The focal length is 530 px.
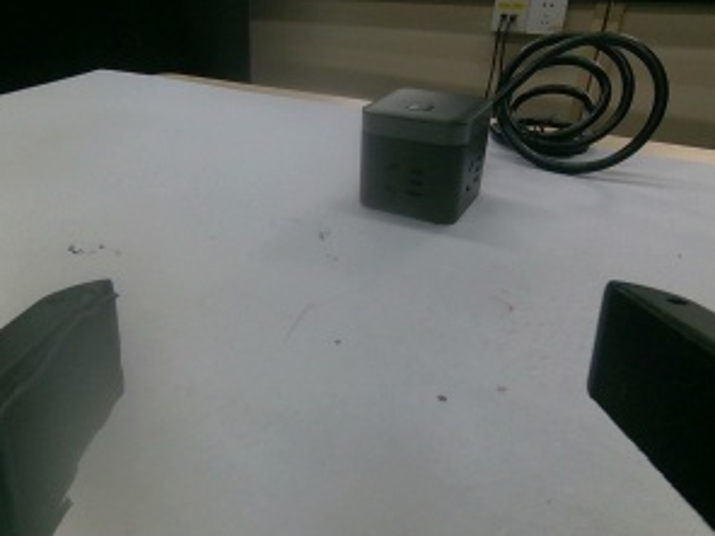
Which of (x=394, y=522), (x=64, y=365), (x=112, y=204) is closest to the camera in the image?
(x=64, y=365)

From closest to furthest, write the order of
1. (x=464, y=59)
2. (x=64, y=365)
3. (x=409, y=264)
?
(x=64, y=365) < (x=409, y=264) < (x=464, y=59)

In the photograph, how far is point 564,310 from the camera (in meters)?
0.229

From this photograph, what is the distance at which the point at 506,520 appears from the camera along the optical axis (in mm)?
146

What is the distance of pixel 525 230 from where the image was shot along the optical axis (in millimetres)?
291

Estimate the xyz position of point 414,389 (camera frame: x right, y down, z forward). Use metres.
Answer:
(0.019, 0.043, 0.187)

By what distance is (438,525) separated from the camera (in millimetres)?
143

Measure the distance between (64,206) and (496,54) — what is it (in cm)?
136.6

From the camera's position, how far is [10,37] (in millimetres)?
837

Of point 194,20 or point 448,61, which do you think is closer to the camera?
point 194,20

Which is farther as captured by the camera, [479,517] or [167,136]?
[167,136]

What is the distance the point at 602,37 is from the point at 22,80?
0.930 metres

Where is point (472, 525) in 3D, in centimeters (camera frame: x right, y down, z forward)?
(3.0, 6.9, 14.4)

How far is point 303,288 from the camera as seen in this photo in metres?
0.238

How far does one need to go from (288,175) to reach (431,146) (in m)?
0.115

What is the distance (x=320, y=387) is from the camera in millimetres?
185

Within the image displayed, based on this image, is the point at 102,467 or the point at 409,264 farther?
the point at 409,264

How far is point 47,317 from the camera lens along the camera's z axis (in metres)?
0.070

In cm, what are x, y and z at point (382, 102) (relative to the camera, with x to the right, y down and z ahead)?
(1.3, -9.2, 29.4)

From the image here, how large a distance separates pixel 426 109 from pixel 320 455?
0.190 metres

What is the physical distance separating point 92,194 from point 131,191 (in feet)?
0.078

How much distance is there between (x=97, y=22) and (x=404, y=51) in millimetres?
866

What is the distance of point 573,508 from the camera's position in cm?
15.0
